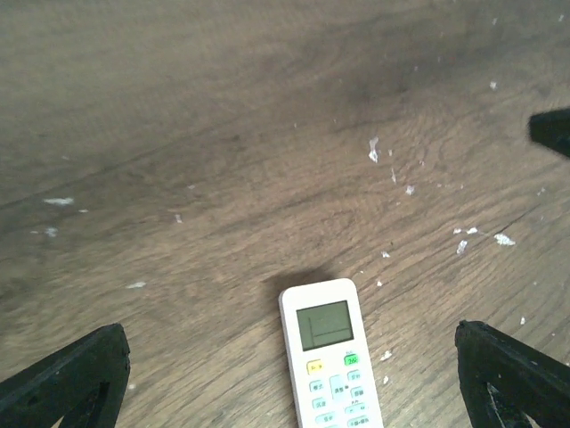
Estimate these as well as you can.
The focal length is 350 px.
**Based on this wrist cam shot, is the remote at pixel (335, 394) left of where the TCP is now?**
no

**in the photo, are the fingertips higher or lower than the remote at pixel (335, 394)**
higher

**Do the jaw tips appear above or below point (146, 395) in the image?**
above

